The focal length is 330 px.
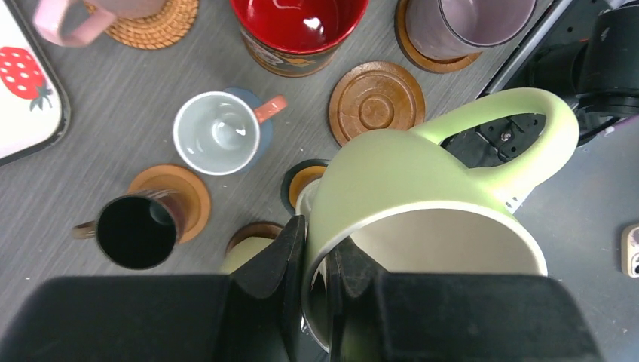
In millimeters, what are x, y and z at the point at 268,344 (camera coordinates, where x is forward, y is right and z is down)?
(58, -9, 29)

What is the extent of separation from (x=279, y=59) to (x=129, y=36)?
0.569 feet

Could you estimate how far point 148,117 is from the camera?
34.1 centimetres

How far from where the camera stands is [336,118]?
0.355 meters

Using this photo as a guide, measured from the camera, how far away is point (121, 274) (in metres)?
0.369

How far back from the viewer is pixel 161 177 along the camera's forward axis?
0.349m

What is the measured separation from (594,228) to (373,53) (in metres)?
0.380

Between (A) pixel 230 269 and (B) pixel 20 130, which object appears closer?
(A) pixel 230 269

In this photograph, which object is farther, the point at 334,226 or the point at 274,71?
the point at 274,71

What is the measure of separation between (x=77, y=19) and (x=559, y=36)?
487 millimetres

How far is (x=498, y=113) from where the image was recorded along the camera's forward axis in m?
0.126

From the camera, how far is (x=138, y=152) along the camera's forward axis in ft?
1.139

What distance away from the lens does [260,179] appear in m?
0.369

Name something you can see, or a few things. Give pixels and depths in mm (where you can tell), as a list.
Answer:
- mauve mug (468, 23): 347 mm
- orange handle (270, 108): 283 mm
- strawberry tray (22, 83): 318 mm
- plain orange coaster (181, 188)
- red-lined mug (298, 23): 327 mm
- yellow-green mug (421, 188): 101 mm

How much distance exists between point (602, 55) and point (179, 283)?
1.198ft

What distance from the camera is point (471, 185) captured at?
0.107 m

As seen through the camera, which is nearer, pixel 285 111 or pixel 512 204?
pixel 285 111

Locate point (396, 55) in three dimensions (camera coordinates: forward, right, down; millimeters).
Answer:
(361, 86, -141)
